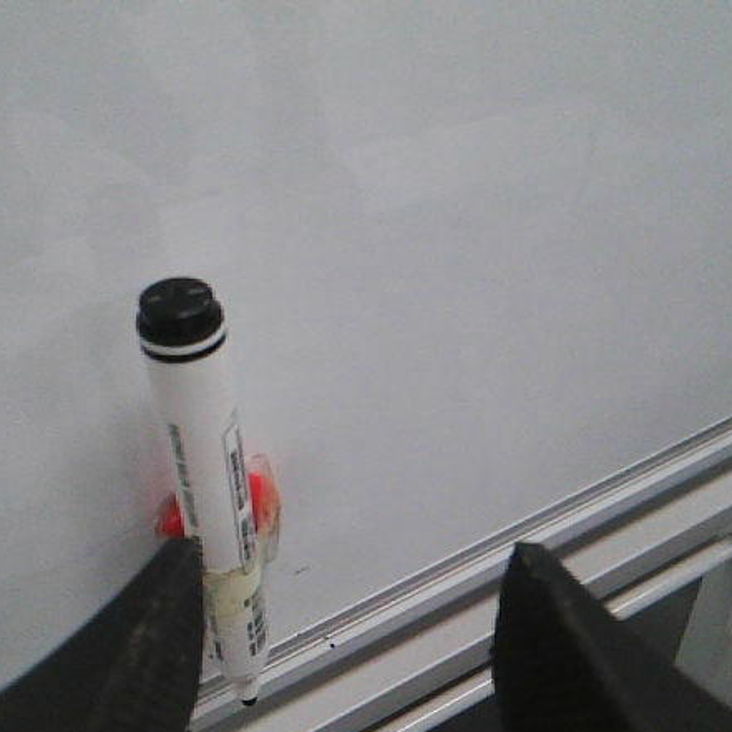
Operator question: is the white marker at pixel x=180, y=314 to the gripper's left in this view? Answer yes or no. yes
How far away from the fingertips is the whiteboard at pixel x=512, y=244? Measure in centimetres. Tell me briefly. About 11.1 cm from the whiteboard.
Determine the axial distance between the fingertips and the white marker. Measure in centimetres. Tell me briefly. About 3.7 cm, forward only.
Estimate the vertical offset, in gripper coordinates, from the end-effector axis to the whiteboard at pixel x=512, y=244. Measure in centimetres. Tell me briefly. Go 2.9 cm up.
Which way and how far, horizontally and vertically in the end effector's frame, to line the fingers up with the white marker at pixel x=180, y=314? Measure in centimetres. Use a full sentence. It's 2.9 cm left and 3.1 cm up in the gripper's frame.
